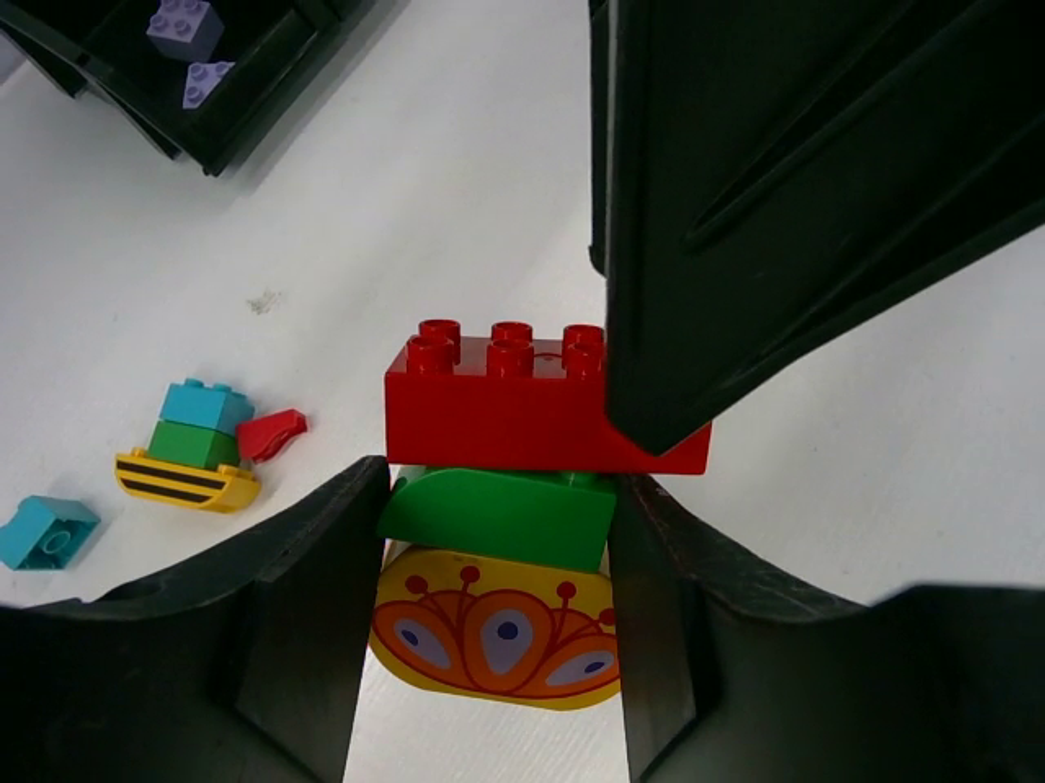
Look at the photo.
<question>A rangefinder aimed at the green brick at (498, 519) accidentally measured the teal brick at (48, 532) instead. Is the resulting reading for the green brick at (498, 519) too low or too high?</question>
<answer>Too high</answer>
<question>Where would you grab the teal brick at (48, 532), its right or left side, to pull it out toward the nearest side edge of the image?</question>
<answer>Left</answer>
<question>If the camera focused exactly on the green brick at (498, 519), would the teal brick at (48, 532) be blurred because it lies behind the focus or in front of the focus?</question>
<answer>Behind the focus</answer>
